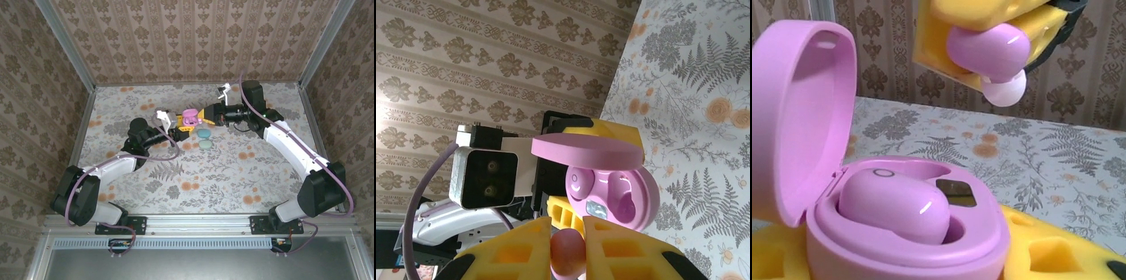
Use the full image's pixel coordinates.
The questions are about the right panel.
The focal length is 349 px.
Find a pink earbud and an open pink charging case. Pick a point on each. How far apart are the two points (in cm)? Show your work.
Pink earbud: pixel (892, 207), depth ≈ 6.6 cm
Open pink charging case: pixel (878, 232), depth ≈ 6.4 cm
Gap in the image plane ≈ 0.5 cm
Depth gap = 6.6 − 6.4 = 0.2 cm
Total distance = √(gap in the image plane² + depth gap²) = √(0.5² + 0.2²) = 0.5 cm
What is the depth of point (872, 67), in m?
0.835
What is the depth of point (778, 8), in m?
0.706
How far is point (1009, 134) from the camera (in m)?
0.617
